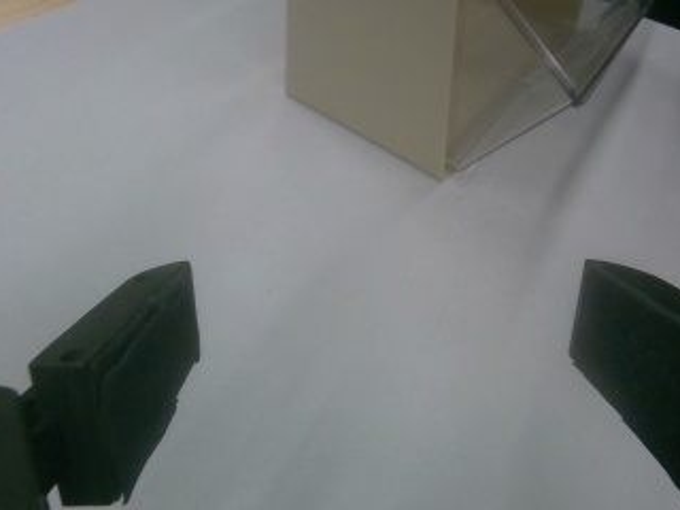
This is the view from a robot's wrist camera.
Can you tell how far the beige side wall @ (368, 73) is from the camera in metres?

0.266

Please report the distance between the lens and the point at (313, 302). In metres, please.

0.225

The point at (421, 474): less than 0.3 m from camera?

yep

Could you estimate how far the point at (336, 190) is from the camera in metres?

0.271

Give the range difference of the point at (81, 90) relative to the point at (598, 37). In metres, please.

0.053

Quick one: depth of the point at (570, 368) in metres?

0.219

